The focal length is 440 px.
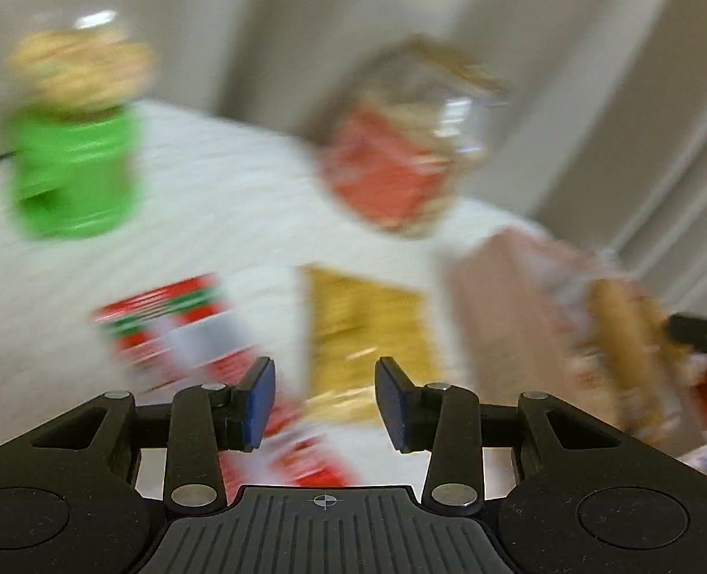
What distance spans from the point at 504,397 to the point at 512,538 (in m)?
0.229

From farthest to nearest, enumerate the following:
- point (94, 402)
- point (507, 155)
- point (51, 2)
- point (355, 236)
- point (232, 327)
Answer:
1. point (507, 155)
2. point (355, 236)
3. point (232, 327)
4. point (51, 2)
5. point (94, 402)

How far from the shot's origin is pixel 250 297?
242 millimetres

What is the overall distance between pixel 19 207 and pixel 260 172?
17.9 cm

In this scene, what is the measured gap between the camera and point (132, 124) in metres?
0.209

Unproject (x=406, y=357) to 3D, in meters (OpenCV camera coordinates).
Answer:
(0.029, 0.038, 0.237)

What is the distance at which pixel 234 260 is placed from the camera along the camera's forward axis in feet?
0.832

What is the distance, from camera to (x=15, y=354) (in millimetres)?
155

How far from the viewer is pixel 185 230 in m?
0.251

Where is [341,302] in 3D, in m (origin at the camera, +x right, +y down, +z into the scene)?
(-0.006, 0.009, 0.241)

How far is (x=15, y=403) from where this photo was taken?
0.469 ft

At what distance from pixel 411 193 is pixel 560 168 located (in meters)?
0.259

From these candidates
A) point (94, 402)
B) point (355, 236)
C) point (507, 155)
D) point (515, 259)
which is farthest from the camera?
point (507, 155)

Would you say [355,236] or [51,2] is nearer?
[51,2]

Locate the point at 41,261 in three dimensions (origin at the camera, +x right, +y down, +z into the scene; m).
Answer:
(-0.162, -0.011, 0.190)

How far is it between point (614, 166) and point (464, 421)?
47.6cm

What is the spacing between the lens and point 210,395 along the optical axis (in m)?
0.099

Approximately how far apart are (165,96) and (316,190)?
0.511 feet

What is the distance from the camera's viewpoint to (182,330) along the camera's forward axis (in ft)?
0.653

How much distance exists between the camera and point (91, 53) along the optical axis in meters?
0.153

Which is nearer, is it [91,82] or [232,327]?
[91,82]

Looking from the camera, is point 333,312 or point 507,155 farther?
point 507,155

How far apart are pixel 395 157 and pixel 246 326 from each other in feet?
0.521
